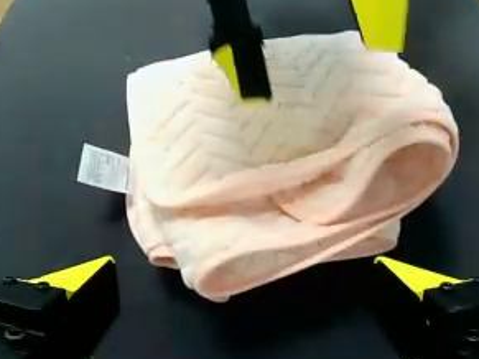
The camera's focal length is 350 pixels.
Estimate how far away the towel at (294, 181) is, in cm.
19.1
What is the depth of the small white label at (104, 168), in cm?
25.4
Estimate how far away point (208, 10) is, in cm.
35.4
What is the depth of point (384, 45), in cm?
11.3
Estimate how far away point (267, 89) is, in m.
0.183
